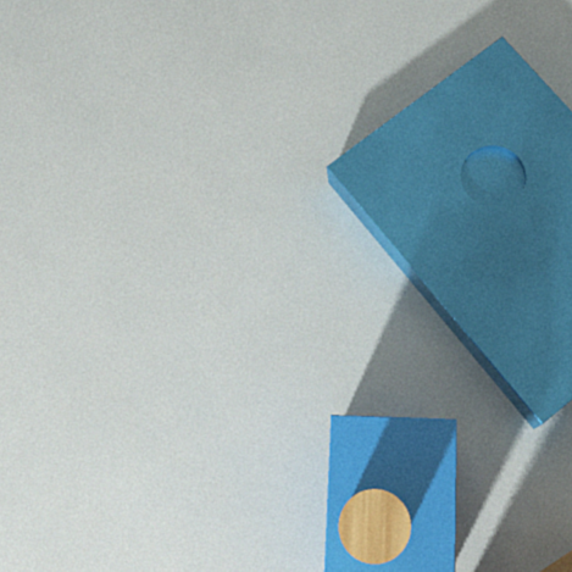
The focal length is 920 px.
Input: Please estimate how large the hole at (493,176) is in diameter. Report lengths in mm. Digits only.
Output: 33
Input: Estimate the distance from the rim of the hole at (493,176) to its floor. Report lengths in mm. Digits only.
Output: 4
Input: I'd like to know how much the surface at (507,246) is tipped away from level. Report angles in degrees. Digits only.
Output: 0
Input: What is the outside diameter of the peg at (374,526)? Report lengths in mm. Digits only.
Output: 26
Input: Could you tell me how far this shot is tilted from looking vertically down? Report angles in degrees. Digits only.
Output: 15
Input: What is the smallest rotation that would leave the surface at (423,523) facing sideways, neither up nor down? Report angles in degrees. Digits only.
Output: 90
